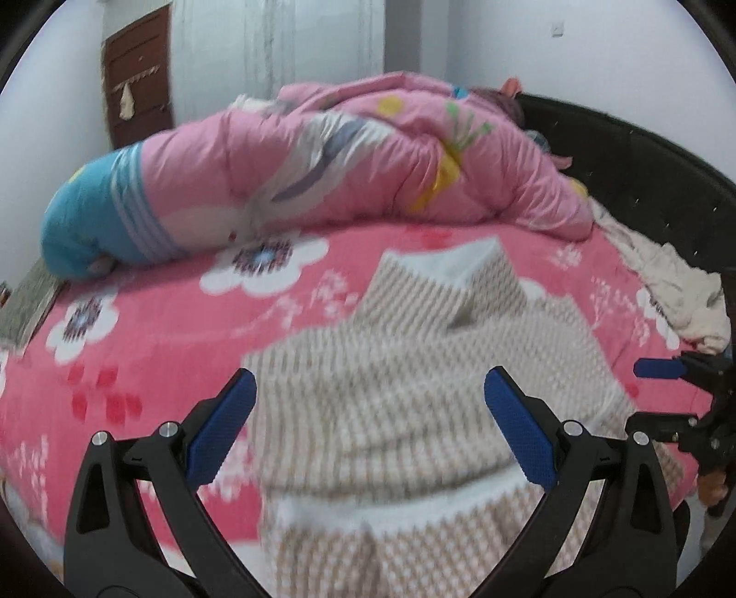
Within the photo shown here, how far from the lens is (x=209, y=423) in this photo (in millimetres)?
70

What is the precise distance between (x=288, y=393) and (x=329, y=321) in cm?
15.3

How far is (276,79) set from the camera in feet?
5.11

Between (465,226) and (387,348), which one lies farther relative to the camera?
(465,226)

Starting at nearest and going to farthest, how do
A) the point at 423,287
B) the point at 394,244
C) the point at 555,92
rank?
the point at 423,287
the point at 394,244
the point at 555,92

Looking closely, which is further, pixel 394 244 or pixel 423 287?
pixel 394 244

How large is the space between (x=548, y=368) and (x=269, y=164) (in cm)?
55.2

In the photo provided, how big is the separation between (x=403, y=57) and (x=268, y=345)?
2.91 metres

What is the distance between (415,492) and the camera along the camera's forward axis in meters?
0.19

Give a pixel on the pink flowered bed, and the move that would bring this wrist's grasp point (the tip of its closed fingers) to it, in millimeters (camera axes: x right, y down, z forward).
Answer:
(152,341), offset (-332, 38, 204)

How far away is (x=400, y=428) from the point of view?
0.751 ft

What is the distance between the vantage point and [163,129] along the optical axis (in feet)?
5.09

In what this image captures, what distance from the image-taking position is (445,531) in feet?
0.52

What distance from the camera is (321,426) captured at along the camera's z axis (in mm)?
228

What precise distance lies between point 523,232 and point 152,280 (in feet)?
2.81

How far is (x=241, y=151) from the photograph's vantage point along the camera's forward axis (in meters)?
0.44

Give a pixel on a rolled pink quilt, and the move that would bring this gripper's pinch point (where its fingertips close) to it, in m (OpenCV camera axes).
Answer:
[322,166], offset (-0.092, -0.284, 0.381)

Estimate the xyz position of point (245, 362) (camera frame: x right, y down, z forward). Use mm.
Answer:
(-135, 75, 280)

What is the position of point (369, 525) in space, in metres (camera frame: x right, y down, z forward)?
(0.000, 0.186, 0.171)
